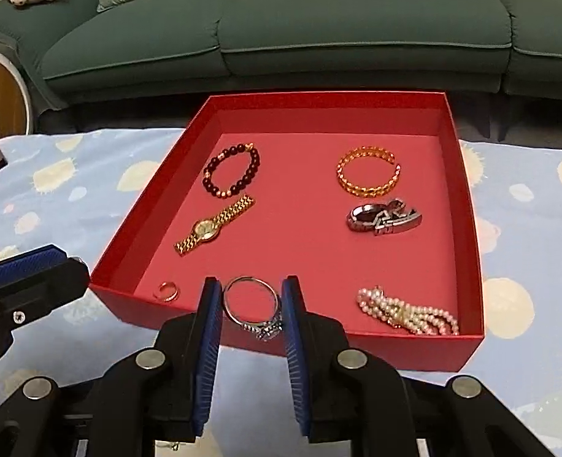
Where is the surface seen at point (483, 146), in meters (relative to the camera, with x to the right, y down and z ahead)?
(0.199, -0.074, 0.324)

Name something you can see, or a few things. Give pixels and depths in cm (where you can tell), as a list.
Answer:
- red tray (433, 220): 27.9 cm
- small gold ring (169, 291)

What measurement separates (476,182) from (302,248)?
6.43 inches

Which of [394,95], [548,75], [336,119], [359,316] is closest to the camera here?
[359,316]

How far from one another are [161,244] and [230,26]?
720 millimetres

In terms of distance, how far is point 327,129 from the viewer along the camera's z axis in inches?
14.57

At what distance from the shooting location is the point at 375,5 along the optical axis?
0.72 m

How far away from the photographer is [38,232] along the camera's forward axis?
345mm

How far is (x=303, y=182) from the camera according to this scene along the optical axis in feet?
1.09

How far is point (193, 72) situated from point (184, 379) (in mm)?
968

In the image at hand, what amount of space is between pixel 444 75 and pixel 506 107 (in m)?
0.24

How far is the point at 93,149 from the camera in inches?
17.09

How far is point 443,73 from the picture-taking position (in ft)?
2.51

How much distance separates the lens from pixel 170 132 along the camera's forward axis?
42.9 centimetres

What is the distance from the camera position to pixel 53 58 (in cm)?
100.3

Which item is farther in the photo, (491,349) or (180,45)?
(180,45)

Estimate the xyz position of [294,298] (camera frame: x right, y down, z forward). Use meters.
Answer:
(0.004, 0.021, 0.111)
